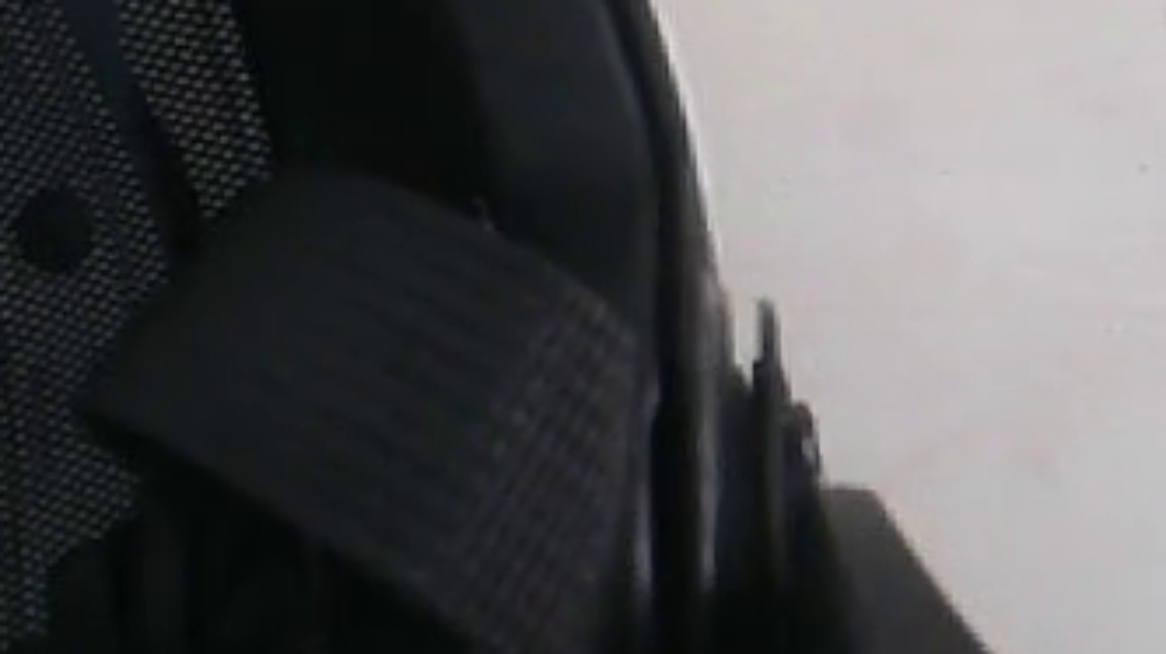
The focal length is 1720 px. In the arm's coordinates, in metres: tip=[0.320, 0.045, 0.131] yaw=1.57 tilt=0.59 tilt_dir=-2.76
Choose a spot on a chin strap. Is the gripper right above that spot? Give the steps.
Chin strap: at (383, 389)
Spot straight below the gripper: (666, 612)
Error right in the image ≈ -0.013 m
Error up in the image ≈ 0.014 m
Image right, in the arm's axes = (cos(yaw), sin(yaw)) = (cos(1.57), sin(1.57)) = (0.001, 1.000)
Image up, in the arm's axes = (-sin(yaw), cos(yaw)) = (-1.000, 0.001)
Move = error right · image right + error up · image up = -0.013 · (0.001, 1.000) + 0.014 · (-1.000, 0.001) = (-0.014, -0.013) m
Target = tip + move = (0.320, 0.045) + (-0.014, -0.013) = (0.306, 0.032) m
Length of the move = √((-0.014)² + (-0.013)²) = 0.019 m
Lined up (within 0.02 m)? 0.019 < 0.02, so yes
